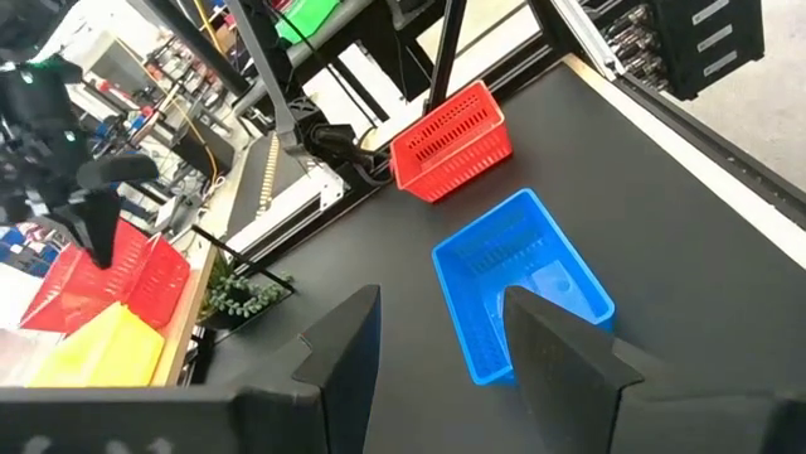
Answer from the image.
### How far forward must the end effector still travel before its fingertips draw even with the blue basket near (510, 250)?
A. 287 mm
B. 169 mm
A. 287 mm

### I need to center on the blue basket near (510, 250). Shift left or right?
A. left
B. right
B. right

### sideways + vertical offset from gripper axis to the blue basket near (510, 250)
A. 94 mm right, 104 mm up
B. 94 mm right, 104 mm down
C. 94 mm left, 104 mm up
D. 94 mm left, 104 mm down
B. 94 mm right, 104 mm down

